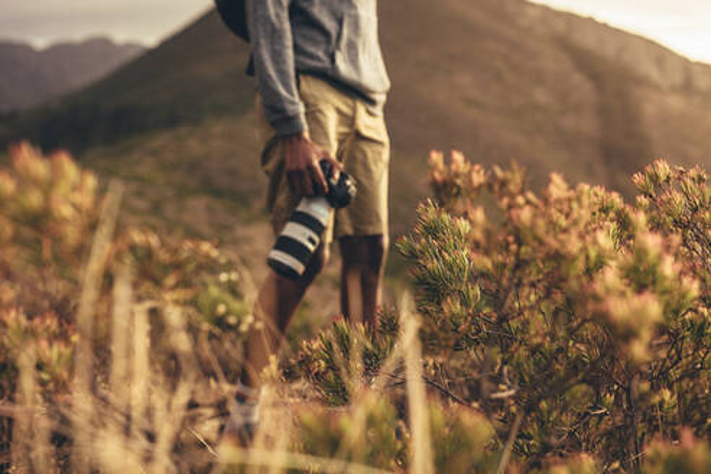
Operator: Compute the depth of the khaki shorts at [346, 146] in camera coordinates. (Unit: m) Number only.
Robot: 1.53
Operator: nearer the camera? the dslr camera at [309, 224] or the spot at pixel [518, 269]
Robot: spot at pixel [518, 269]
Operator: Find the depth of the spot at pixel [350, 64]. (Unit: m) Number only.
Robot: 1.47
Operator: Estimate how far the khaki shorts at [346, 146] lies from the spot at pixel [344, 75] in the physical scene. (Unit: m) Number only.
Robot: 0.19
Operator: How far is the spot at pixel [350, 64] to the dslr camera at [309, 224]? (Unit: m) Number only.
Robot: 0.45
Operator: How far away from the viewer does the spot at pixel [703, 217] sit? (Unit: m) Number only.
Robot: 1.04
